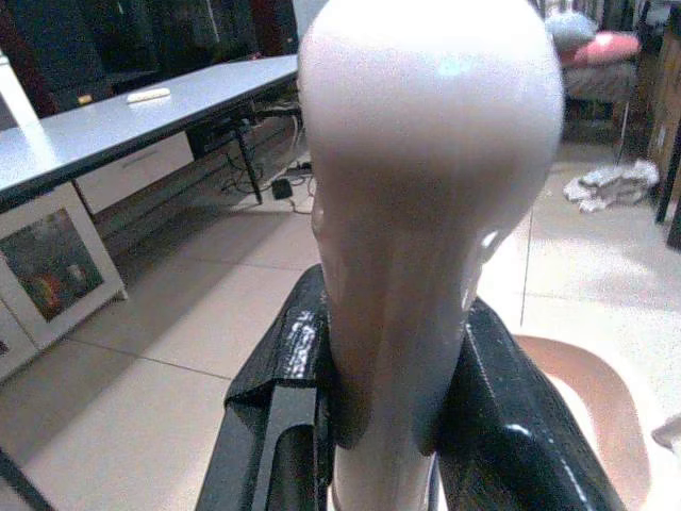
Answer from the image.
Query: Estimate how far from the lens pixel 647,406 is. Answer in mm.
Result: 366
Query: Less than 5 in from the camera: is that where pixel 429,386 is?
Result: Yes
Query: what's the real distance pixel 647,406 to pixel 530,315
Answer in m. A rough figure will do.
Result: 0.74
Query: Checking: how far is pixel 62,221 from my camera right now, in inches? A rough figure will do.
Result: 49
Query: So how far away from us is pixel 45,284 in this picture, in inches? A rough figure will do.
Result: 48
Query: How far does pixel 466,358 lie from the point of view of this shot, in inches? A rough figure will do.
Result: 3
